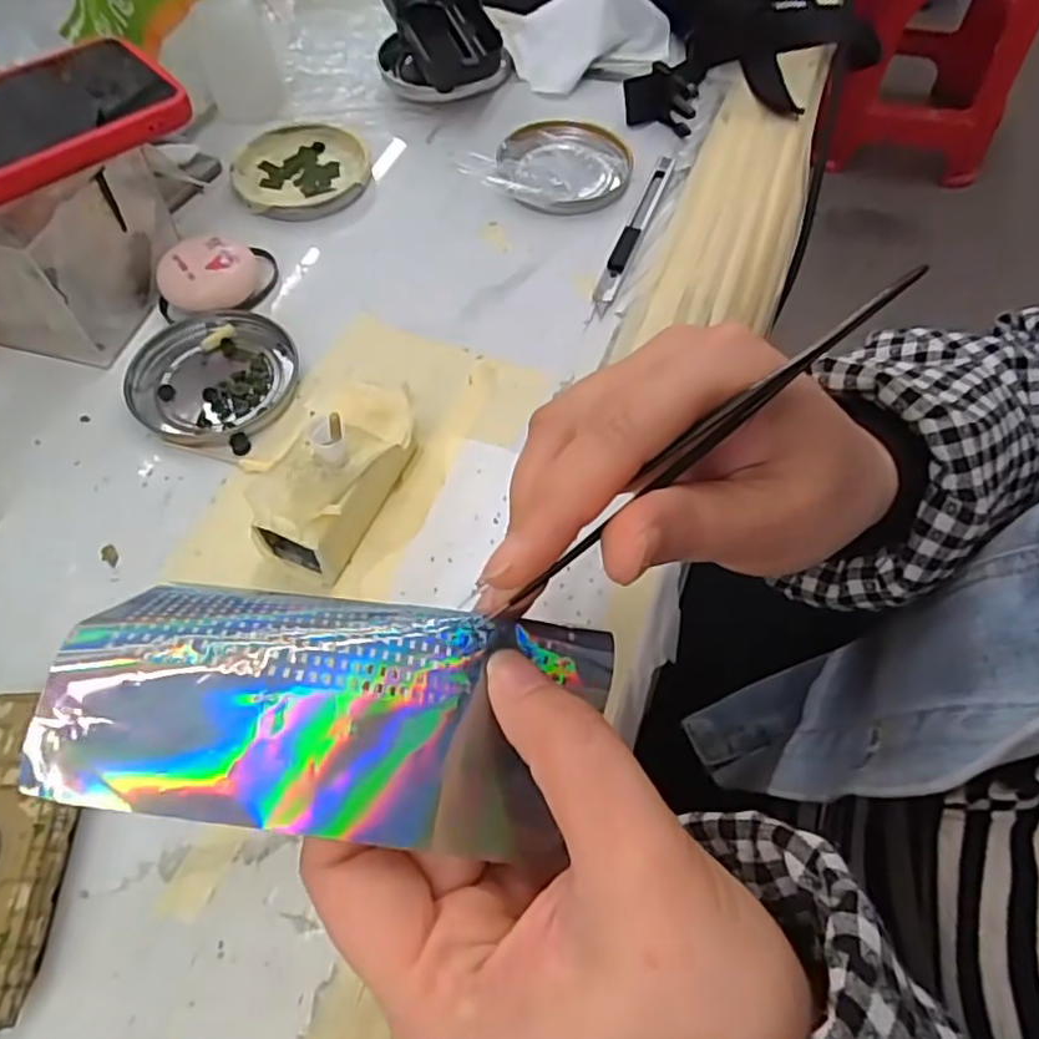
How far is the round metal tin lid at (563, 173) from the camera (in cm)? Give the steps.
Opposite edges: (495, 165), (633, 165)
True span ≈ 8.1 cm
Span in the image = 633 - 495 = 138 px
Focal length ≈ 710 px
Distance from the camera = focal length × true span / span in the image = 710 × 8.1 / 138 = 41.7 cm
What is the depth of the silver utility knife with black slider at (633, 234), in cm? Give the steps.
Opposite edges: (671, 158), (597, 310)
True span ≈ 9.5 cm
Span in the image = √((671 - 597)² + (310 - 158)²) = 169 px
Distance from the camera = focal length × true span / span in the image = 710 × 9.5 / 169 = 39.9 cm
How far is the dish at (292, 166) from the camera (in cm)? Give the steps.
Opposite edges: (229, 172), (372, 171)
True span ≈ 8.5 cm
Span in the image = √((372 - 229)² + (172 - 171)²) = 143 px
Distance from the camera = focal length × true span / span in the image = 710 × 8.5 / 143 = 42.2 cm
